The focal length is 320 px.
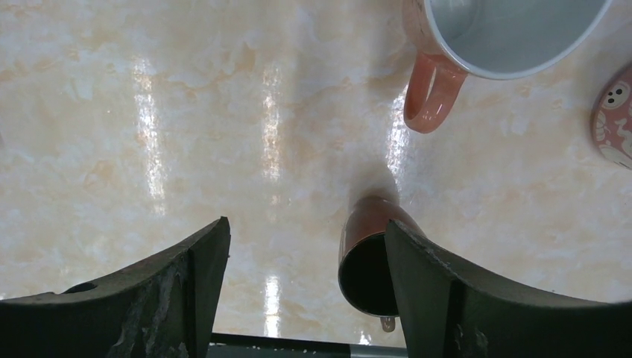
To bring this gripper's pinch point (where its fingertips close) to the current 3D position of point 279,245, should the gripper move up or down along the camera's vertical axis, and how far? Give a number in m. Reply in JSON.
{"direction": "down", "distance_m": 0.039}

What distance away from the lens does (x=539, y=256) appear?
0.975ft

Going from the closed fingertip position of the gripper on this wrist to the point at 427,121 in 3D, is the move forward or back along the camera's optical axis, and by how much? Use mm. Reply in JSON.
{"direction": "forward", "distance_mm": 31}

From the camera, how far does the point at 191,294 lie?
0.331 ft

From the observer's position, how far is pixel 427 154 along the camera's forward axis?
0.875ft

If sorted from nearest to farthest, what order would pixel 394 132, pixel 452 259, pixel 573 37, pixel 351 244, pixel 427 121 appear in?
pixel 452 259, pixel 573 37, pixel 427 121, pixel 351 244, pixel 394 132

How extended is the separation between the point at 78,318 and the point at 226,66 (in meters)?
0.226

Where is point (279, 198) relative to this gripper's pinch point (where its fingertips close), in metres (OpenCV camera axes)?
(-0.028, -0.006, 0.136)

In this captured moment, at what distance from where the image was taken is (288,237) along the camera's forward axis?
0.299 metres

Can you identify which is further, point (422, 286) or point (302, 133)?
point (302, 133)

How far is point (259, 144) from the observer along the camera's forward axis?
26.8 centimetres

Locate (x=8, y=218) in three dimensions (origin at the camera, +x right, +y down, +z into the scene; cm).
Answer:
(-29.1, 3.5, 30.1)

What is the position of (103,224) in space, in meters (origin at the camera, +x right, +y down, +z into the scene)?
(-0.200, 0.040, 0.300)

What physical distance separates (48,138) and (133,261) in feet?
0.434

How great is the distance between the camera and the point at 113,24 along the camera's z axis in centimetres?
23.9

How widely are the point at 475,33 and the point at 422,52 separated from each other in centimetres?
5.5

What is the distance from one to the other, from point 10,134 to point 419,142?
13.61 inches

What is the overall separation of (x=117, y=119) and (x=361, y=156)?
20.5 cm

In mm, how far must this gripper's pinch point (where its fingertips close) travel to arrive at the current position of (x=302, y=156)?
129

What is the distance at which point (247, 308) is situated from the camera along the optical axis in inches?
12.99

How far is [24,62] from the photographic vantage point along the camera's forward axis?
25.0cm

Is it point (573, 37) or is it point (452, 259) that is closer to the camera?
point (452, 259)

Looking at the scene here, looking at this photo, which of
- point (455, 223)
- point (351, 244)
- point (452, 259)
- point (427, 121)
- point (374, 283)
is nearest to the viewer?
point (452, 259)

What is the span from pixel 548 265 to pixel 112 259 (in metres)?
0.421

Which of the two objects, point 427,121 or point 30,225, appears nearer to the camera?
point 427,121

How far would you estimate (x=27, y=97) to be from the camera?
0.260 metres

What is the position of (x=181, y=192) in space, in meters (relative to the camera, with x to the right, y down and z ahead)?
(-0.120, 0.010, 0.286)
